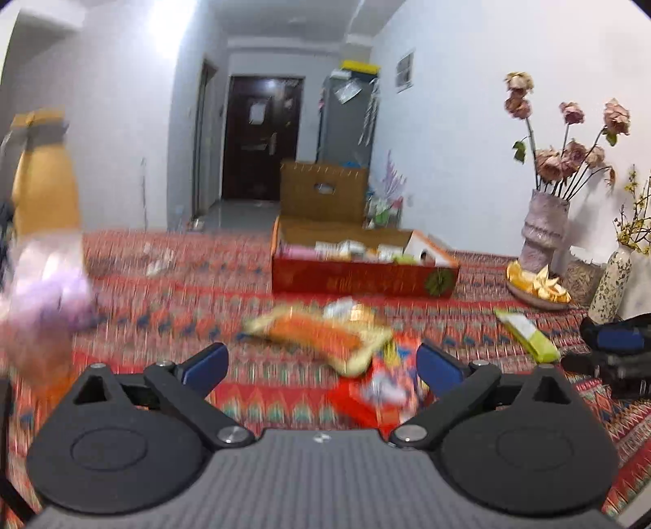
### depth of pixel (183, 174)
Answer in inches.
114.1 in

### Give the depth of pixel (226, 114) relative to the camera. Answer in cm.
414.7 cm

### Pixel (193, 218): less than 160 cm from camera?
no

